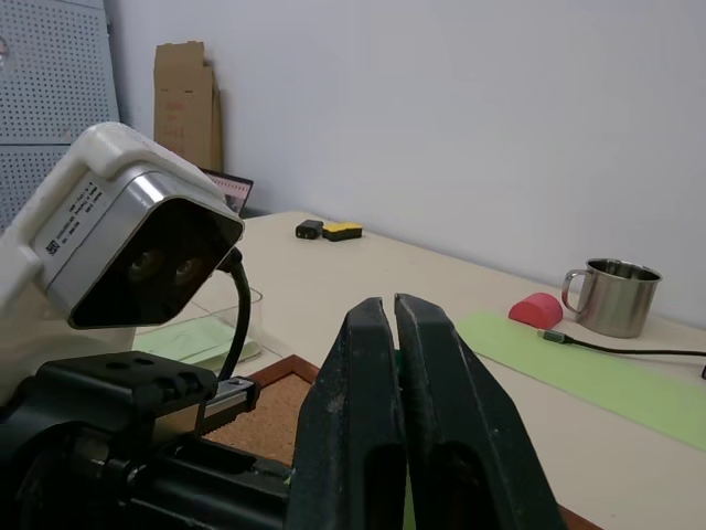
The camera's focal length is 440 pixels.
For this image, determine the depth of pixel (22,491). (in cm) ~9.3 centimetres
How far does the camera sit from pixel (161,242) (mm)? ~103 millimetres
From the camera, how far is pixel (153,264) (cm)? ~10.6 centimetres
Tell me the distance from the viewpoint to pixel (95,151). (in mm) ~97 millimetres
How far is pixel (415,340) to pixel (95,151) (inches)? ~3.2 inches
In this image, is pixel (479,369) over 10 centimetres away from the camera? no
